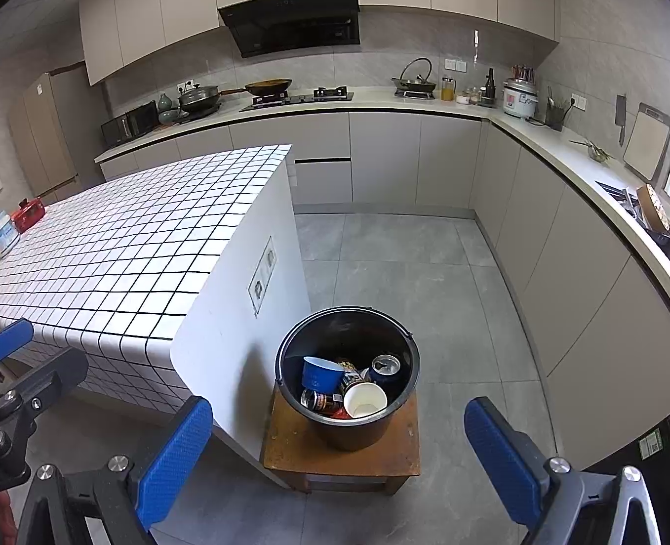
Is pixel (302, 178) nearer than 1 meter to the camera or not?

No

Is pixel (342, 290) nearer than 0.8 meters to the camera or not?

No

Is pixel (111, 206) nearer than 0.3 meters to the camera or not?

No

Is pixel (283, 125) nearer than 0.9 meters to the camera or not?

No

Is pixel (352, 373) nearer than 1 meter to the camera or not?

Yes

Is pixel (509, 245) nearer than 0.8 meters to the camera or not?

No

